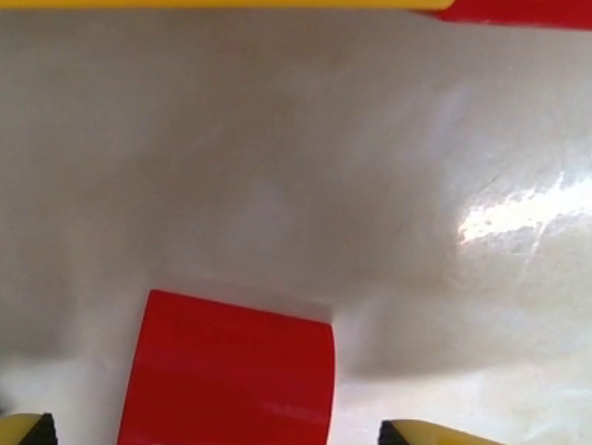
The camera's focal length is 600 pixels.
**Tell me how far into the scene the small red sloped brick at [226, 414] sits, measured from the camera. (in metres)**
About 0.088 metres.

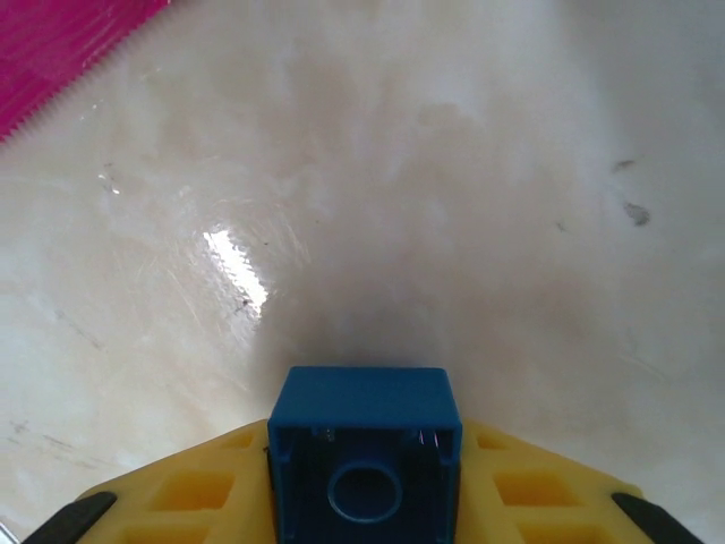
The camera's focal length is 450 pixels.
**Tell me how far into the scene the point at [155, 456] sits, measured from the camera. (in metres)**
About 0.111 metres.

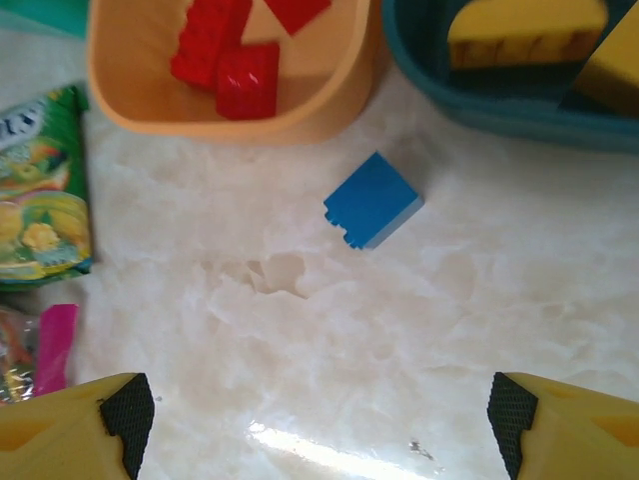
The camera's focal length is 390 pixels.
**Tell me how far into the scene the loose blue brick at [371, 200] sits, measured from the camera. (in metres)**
About 0.197 metres.

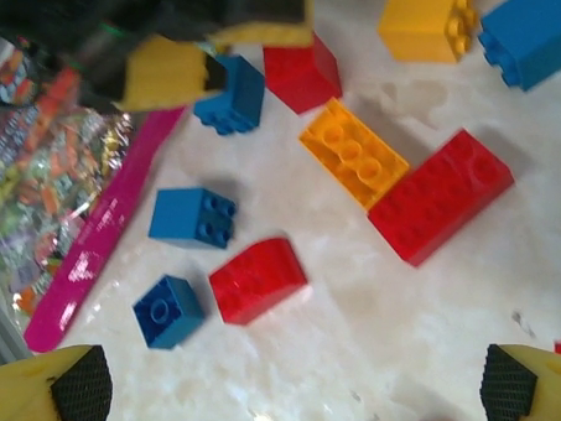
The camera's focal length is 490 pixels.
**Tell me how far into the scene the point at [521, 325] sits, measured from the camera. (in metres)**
About 0.210 metres.

